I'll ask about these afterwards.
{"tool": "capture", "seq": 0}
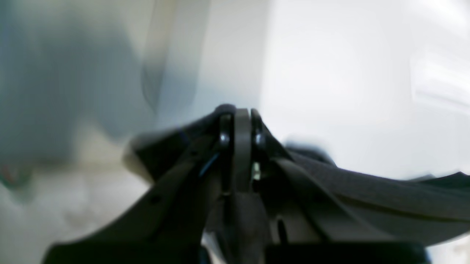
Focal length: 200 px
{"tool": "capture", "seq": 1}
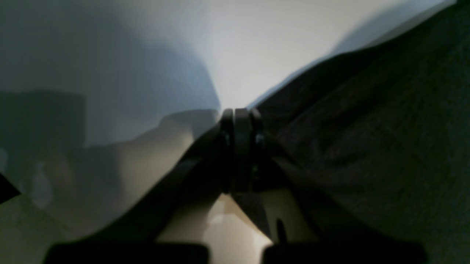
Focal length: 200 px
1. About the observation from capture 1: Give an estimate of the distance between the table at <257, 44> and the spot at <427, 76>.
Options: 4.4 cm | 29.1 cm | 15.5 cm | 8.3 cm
15.5 cm
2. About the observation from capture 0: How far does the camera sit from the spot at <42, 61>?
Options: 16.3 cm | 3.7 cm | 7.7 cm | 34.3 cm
34.3 cm
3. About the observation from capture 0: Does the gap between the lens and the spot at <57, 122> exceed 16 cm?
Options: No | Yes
Yes
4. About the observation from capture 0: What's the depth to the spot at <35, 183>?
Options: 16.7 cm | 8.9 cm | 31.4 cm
31.4 cm
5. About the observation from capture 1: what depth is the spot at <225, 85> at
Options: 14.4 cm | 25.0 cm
14.4 cm
